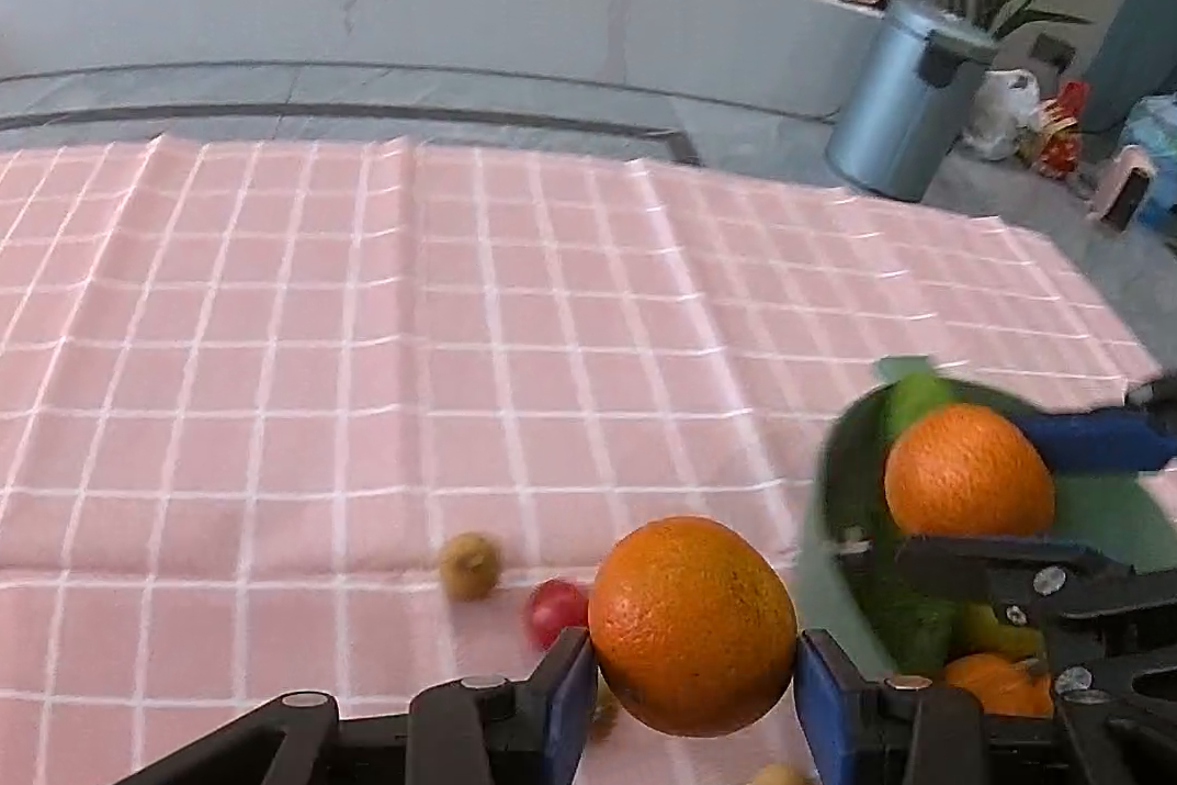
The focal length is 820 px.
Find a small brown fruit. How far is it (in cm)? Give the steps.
Location: (467, 564)
Endpoints: (465, 531), (475, 602)
Apparent span = √((475 - 465)² + (602 - 531)²) = 72 px
Physical span ≈ 2.6 cm
Distance = focal length · physical span / apparent span = 820 · 2.6 / 72 = 29.6 cm
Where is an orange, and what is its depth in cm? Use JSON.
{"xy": [692, 625], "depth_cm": 13.9}
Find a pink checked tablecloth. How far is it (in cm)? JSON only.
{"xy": [262, 337], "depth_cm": 35.2}
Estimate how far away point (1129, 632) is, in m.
0.13
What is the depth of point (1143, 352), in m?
0.62
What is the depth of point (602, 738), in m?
0.28
